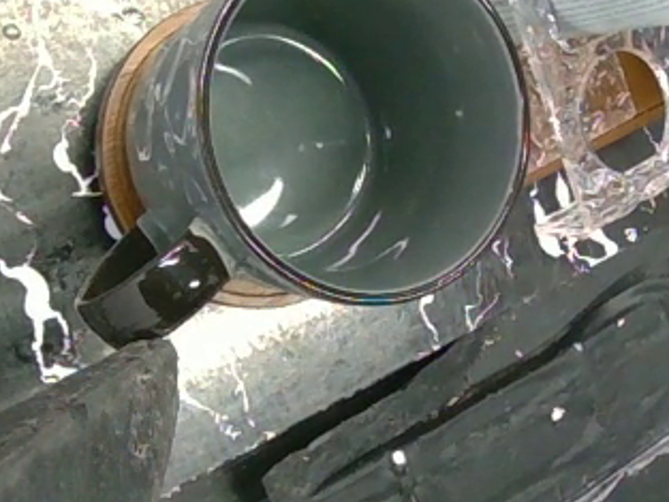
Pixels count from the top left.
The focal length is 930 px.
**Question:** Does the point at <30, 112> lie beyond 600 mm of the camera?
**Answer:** No.

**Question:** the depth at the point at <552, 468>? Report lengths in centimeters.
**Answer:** ~38.8 cm.

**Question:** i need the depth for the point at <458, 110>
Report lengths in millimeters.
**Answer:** ~261 mm.

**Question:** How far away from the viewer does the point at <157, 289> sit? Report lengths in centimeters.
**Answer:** ~21.7 cm.

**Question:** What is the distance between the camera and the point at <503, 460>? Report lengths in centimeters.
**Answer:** ~37.8 cm.

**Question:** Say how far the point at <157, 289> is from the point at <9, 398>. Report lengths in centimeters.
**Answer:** ~10.9 cm.

